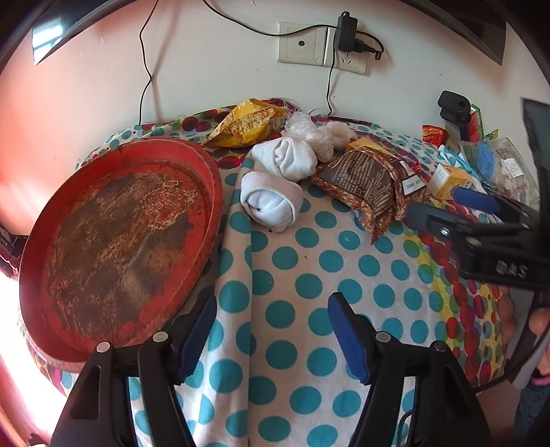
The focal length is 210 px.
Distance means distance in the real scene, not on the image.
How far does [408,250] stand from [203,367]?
0.769ft

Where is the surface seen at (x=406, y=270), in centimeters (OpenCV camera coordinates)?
(14.3, 3.5, 18.9)

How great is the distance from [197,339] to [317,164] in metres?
0.219

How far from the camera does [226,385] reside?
0.113 metres

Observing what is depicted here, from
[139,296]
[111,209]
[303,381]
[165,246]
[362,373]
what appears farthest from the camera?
[111,209]

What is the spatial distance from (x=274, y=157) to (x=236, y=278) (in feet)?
0.460

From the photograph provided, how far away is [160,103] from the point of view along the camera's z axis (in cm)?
33.9

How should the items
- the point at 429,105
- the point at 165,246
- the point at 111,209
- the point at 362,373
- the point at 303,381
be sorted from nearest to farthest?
the point at 362,373
the point at 303,381
the point at 165,246
the point at 111,209
the point at 429,105

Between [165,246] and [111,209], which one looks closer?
[165,246]

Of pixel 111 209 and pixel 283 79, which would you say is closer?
pixel 111 209

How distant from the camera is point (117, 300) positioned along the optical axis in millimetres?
160

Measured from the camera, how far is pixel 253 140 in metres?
0.278

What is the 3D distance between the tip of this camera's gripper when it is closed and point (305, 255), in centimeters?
7.6

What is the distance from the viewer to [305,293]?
0.580 feet

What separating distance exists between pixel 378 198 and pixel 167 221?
22.6 centimetres

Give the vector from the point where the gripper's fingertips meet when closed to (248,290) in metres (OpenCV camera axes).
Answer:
(-0.017, 0.004, 0.022)

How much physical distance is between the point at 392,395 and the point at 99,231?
1.015 ft

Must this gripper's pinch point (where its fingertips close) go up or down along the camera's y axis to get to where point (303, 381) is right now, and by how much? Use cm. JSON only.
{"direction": "down", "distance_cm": 7.6}

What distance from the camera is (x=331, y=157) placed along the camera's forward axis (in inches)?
9.31

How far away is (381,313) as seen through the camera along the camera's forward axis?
165mm

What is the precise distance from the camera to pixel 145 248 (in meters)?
0.196

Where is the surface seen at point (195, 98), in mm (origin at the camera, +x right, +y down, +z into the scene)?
(-155, -283, 343)

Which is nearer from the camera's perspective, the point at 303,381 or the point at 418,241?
the point at 303,381

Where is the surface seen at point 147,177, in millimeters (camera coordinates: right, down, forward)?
(-180, -87, 262)

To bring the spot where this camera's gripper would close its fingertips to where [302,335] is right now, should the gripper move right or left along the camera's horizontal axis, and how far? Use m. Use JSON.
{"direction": "right", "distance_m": 0.025}

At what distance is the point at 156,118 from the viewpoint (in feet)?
1.206

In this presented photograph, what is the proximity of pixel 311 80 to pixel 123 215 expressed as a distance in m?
0.392
